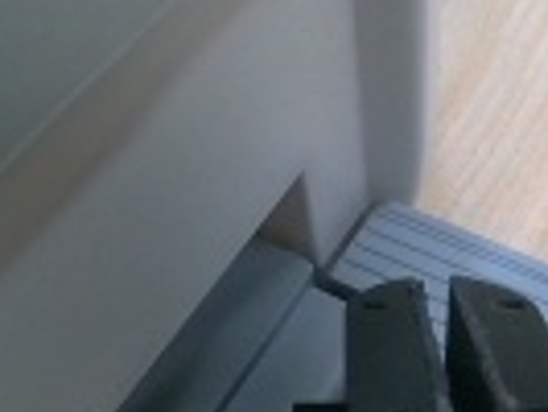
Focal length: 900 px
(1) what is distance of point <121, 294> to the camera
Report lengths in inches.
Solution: Approx. 3.2 in.
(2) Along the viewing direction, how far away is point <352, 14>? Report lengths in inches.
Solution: Approx. 3.9 in.
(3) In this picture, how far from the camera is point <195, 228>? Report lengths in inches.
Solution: Approx. 3.5 in.
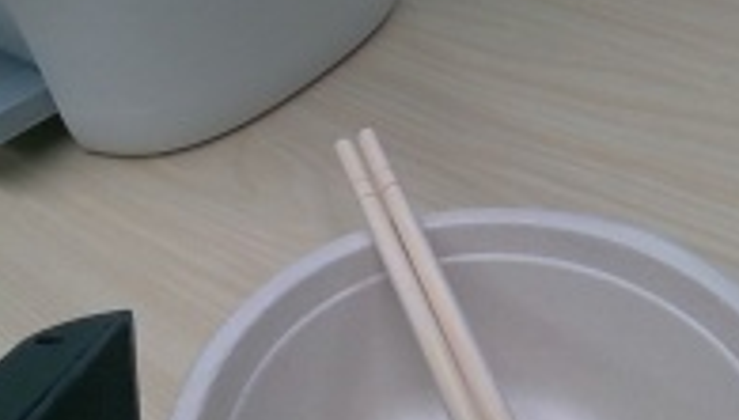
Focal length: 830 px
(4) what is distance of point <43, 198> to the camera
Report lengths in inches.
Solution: Approx. 11.4 in.
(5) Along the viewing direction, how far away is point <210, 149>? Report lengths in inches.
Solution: Approx. 12.0 in.
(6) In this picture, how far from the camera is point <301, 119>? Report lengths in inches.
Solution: Approx. 12.4 in.
